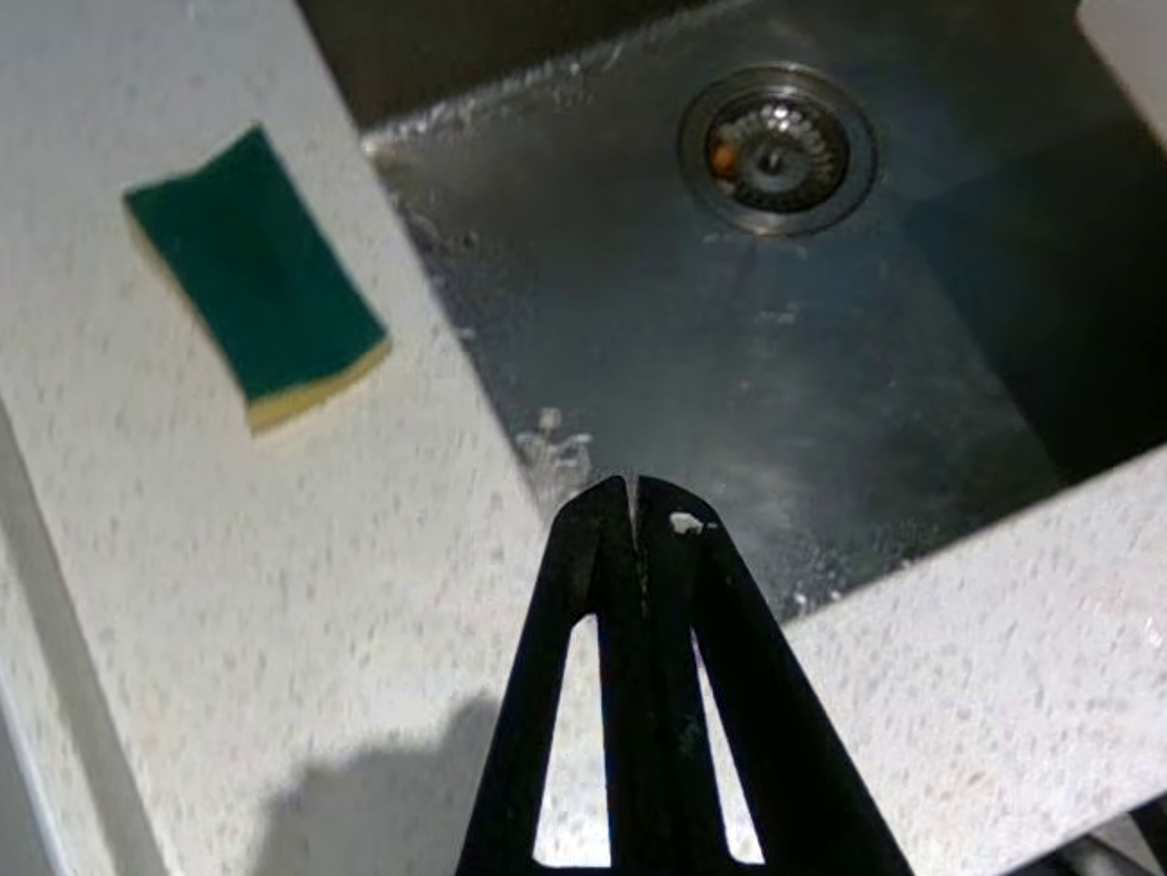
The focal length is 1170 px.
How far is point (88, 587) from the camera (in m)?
0.38
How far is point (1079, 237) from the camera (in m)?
0.70
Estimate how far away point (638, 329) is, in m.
0.69
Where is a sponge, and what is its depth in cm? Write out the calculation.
Pixel: (223, 218)
Endpoints: (197, 312), (324, 240)
Size in pixels = sqrt((324 - 197)^2 + (312 - 240)^2) = 146 px
True size: about 5.1 cm
Distance from the camera = focal length * true size / size in pixels = 1170 * 5.1 / 146 = 40.9 cm
